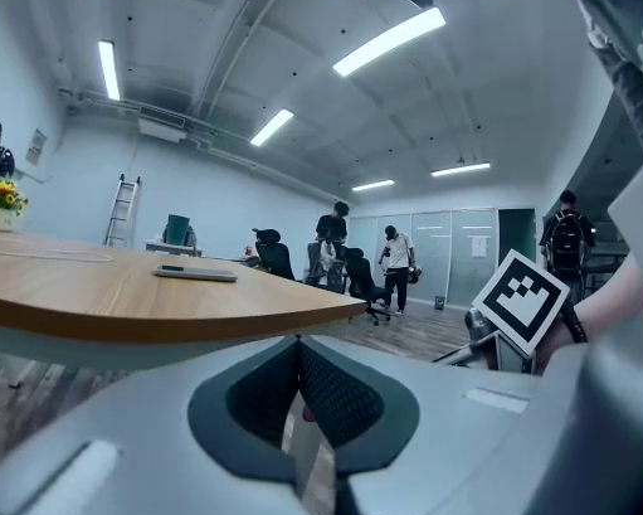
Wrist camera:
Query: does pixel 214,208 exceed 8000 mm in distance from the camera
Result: nope
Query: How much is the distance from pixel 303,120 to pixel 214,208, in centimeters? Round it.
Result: Best guess: 272 cm.
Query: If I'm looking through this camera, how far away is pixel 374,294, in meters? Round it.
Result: 2.61 m.
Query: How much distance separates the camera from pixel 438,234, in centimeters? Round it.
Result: Maybe 451 cm.
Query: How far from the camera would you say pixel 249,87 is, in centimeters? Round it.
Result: Roughly 243 cm from the viewpoint.
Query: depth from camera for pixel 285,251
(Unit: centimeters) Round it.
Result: 170 cm.
